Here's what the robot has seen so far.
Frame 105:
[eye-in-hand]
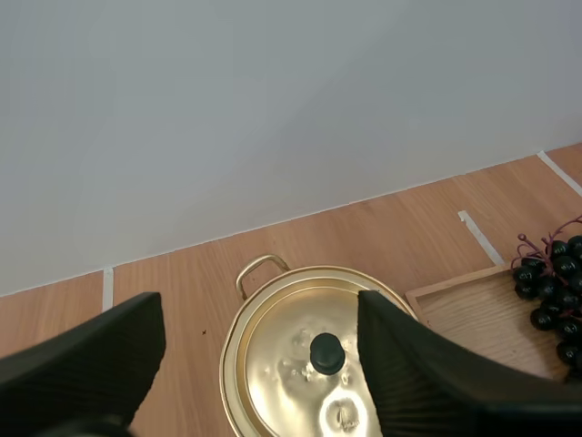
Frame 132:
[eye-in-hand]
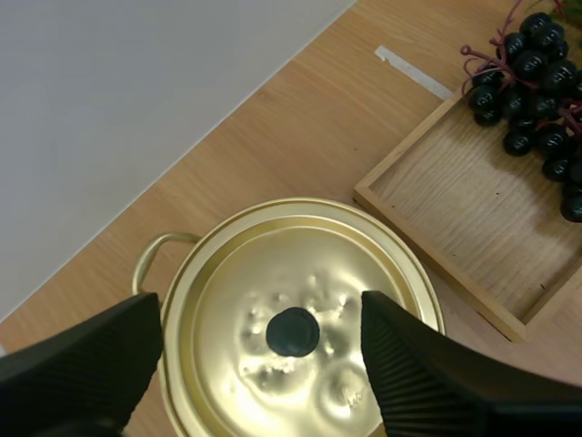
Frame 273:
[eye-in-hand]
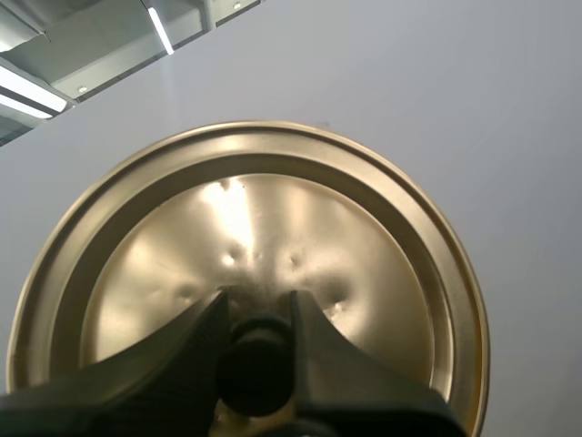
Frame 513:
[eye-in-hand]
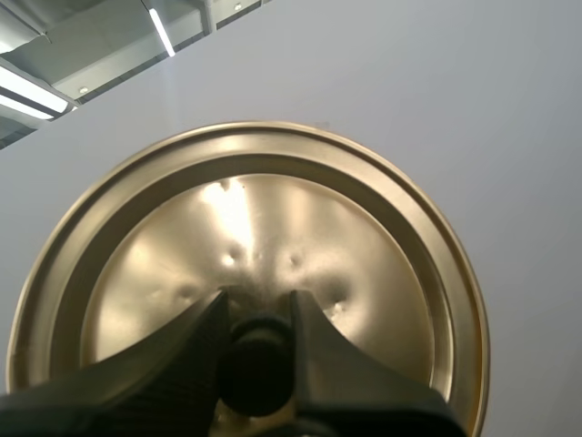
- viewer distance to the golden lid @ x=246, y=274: 13.4 cm
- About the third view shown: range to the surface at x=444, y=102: 34.2 cm
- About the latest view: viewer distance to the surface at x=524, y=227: 32.5 cm
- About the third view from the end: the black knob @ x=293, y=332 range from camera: 18.4 cm
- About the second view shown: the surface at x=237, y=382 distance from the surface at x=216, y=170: 19.4 cm
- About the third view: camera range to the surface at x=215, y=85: 33.6 cm
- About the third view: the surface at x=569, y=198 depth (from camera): 33.0 cm
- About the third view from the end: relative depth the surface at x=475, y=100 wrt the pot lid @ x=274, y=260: 4.6 cm
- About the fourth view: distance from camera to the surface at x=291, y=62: 34.5 cm
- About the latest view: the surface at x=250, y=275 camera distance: 13.4 cm
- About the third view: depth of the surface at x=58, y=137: 32.2 cm
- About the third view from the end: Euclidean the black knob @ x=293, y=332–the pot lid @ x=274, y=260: 5.4 cm
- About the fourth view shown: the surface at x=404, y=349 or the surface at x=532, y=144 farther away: The surface at x=532, y=144
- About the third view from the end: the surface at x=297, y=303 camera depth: 21.2 cm
